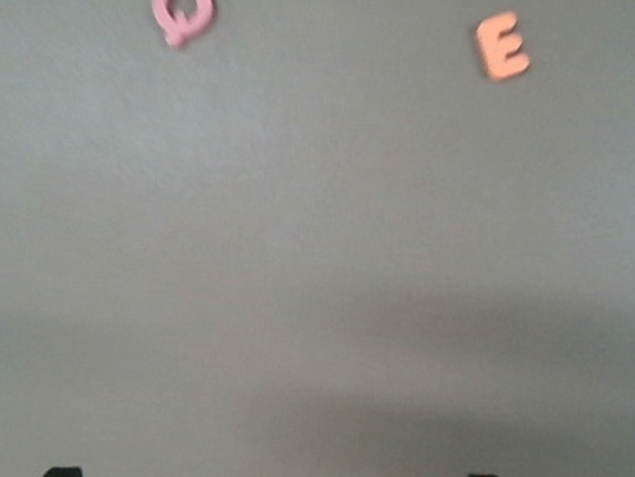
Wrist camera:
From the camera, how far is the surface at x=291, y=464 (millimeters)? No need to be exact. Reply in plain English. From where the picture was taken, the surface at x=291, y=464 is about 370 mm away.
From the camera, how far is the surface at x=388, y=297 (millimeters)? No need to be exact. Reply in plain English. From where the picture was taken, the surface at x=388, y=297 is about 364 mm away.
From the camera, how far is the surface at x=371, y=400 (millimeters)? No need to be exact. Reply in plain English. From where the picture was taken, the surface at x=371, y=400 is about 367 mm away.
